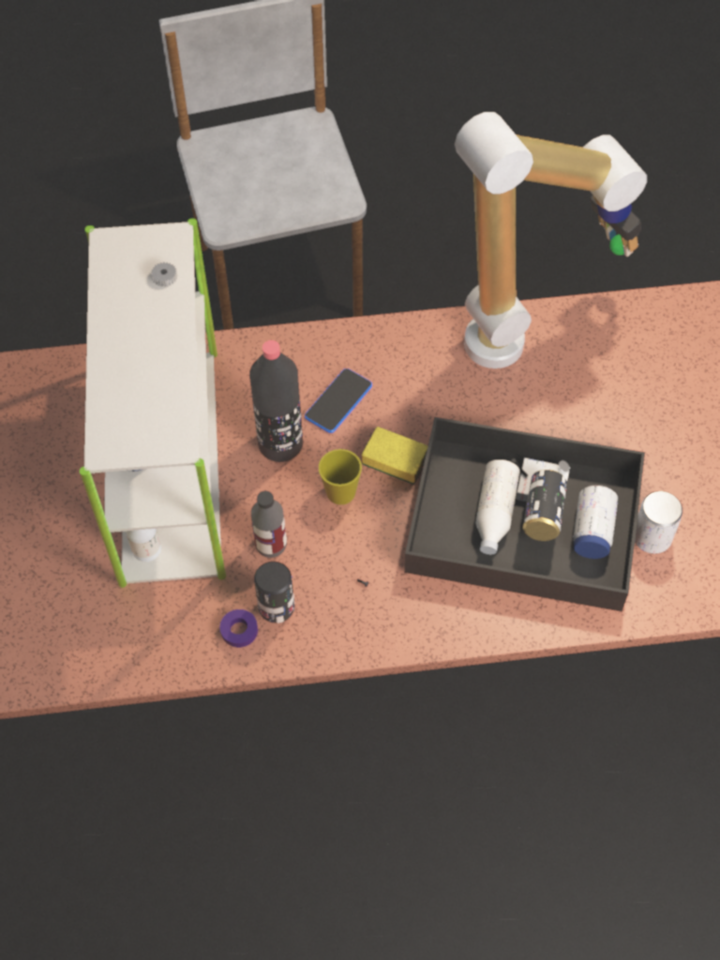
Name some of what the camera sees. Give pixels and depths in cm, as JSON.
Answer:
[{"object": "jar", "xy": [594, 521], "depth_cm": 250.0}]

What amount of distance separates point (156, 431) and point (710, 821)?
70.12 inches

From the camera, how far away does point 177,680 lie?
95.44 inches

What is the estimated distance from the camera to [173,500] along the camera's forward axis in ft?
7.80

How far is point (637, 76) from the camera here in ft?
14.87

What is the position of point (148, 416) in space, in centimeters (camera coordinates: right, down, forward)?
(-34.3, -10.3, 223.5)

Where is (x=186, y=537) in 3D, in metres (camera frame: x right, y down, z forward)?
(-0.323, 0.107, 2.562)

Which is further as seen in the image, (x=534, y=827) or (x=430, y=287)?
(x=430, y=287)

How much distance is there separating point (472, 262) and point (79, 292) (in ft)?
3.84

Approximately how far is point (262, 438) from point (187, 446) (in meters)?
0.41

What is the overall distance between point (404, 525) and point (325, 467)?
7.22 inches

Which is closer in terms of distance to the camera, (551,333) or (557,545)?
(557,545)

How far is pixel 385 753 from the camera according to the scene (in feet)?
10.96

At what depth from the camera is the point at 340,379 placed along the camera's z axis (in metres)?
2.75

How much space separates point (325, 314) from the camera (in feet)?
13.22

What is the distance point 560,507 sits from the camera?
2.50 meters

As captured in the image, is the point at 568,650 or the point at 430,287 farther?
the point at 430,287

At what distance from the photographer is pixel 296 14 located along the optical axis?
3.52 metres
